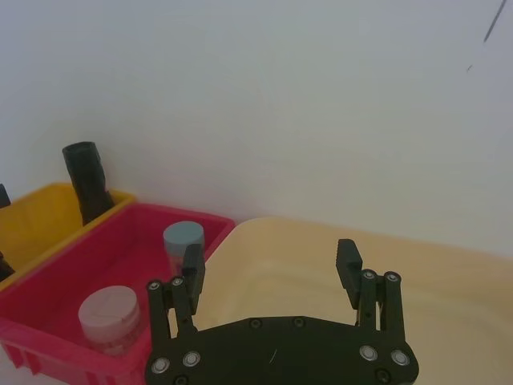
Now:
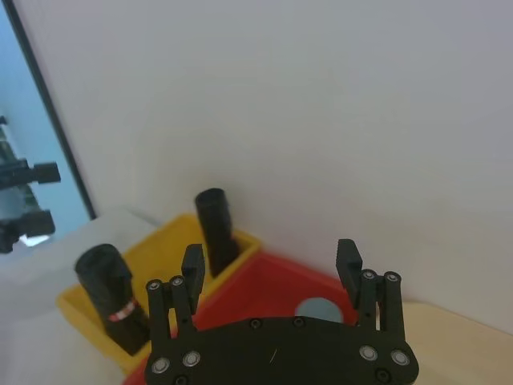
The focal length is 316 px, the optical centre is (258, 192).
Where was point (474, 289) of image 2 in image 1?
[301, 195]
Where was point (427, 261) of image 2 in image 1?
[269, 179]
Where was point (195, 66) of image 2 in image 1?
[57, 21]
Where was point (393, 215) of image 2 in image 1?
[240, 143]
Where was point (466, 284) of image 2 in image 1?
[296, 192]
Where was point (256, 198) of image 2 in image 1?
[127, 151]
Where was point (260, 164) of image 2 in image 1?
[128, 115]
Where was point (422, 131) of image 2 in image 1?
[249, 66]
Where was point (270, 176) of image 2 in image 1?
[139, 126]
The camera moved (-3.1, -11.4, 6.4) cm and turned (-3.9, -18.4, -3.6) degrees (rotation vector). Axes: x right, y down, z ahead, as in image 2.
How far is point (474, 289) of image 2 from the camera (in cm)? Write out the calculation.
Same point in image 1: (301, 195)
Lens distortion: small
With the camera's turn undone = (301, 195) rotated by (3.9, 18.4, 3.6) degrees = (414, 179)
Parallax in y = 179 - 289 = -110 px
Pixels from centre = 179 - 192 = -13 px
Depth = (focal length * move down - pixels from centre * move ahead) / parallax = (316 * (-11.4) - (-13) * 6.4) / (-110) = (-3602.4 - (-83.2)) / (-110) = -3519.2 / (-110) = 32.0 cm
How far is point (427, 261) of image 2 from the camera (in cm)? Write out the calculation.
Same point in image 1: (269, 179)
Lens distortion: small
With the camera's turn undone = (269, 179) rotated by (3.9, 18.4, 3.6) degrees = (377, 160)
Parallax in y = 160 - 261 = -101 px
Pixels from centre = 160 - 192 = -32 px
Depth = (focal length * move down - pixels from centre * move ahead) / parallax = (316 * (-11.4) - (-32) * 6.4) / (-101) = (-3602.4 - (-204.8)) / (-101) = -3397.6 / (-101) = 33.6 cm
